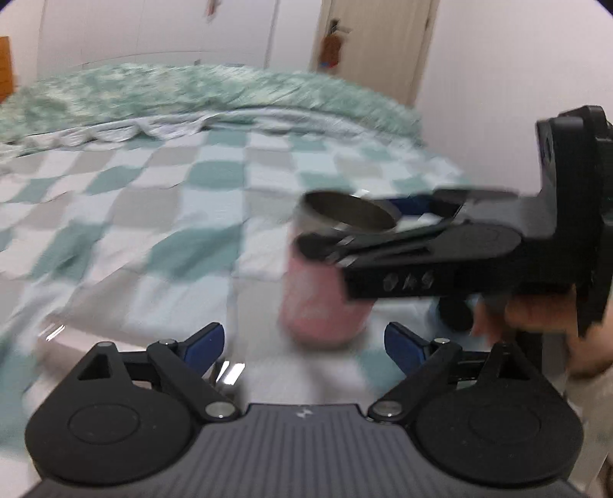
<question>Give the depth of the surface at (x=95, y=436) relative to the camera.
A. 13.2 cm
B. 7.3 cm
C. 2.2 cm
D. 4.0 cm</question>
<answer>D</answer>
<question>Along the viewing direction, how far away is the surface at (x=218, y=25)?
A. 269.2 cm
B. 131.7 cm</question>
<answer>B</answer>
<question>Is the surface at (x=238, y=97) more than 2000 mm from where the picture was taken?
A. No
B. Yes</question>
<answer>A</answer>
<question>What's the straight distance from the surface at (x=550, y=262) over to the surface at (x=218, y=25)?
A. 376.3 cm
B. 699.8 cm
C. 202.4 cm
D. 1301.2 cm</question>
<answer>C</answer>
